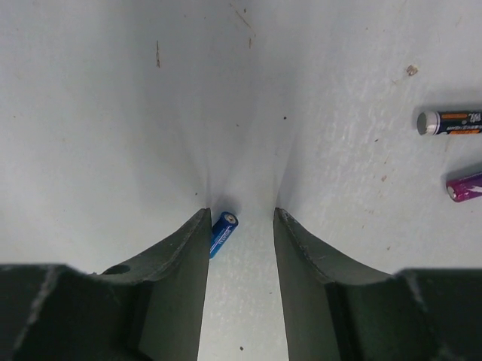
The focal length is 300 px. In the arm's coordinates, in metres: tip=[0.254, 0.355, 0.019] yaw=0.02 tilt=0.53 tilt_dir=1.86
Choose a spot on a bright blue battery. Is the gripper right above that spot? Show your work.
Bright blue battery: pixel (227, 225)
Spot straight below the gripper: (243, 212)
Offset right in the picture ≈ -0.007 m
Offset up in the picture ≈ -0.005 m
Picture right, in the arm's axes = (cos(yaw), sin(yaw)) = (cos(0.02), sin(0.02)) = (1.000, 0.020)
Picture up, in the arm's axes = (-sin(yaw), cos(yaw)) = (-0.020, 1.000)
Move = offset right × picture right + offset up × picture up = -0.007 × (1.000, 0.020) + (-0.005) × (-0.020, 1.000) = (-0.007, -0.005) m
Target = tip + move = (0.254, 0.355) + (-0.007, -0.005) = (0.247, 0.350) m
Distance to move = √((-0.007)² + (-0.005)²) = 0.009 m
Lined up (within 0.02 m)? 0.009 < 0.02, so yes
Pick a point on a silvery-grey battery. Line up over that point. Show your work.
Silvery-grey battery: pixel (432, 123)
Spot straight below the gripper: (243, 212)
Offset right in the picture ≈ 0.079 m
Offset up in the picture ≈ 0.049 m
Picture right, in the arm's axes = (cos(yaw), sin(yaw)) = (cos(0.02), sin(0.02)) = (1.000, 0.020)
Picture up, in the arm's axes = (-sin(yaw), cos(yaw)) = (-0.020, 1.000)
Move = offset right × picture right + offset up × picture up = 0.079 × (1.000, 0.020) + 0.049 × (-0.020, 1.000) = (0.078, 0.051) m
Target = tip + move = (0.254, 0.355) + (0.078, 0.051) = (0.332, 0.406) m
Distance to move = √(0.078² + 0.051²) = 0.093 m
Already lined up (within 0.02 m)? 0.093 ≥ 0.02, so no
